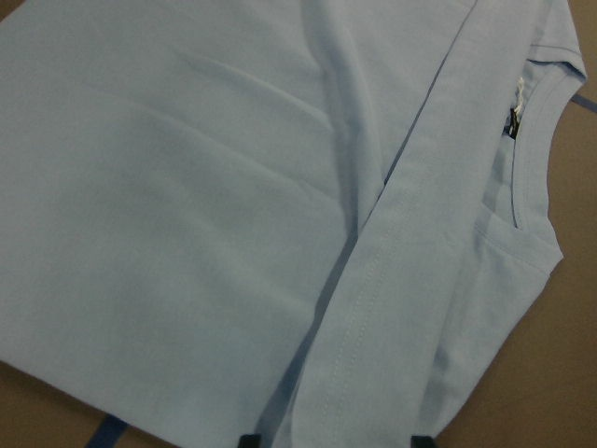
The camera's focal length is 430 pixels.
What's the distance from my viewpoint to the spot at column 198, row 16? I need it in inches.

11.2 inches

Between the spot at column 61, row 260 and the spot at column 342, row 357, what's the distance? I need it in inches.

5.5 inches

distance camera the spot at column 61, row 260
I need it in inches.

8.0 inches

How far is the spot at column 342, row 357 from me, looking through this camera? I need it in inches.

7.8 inches

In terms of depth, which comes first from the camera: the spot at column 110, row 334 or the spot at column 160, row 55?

the spot at column 110, row 334

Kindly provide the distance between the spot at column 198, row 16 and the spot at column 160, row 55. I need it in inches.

1.7 inches

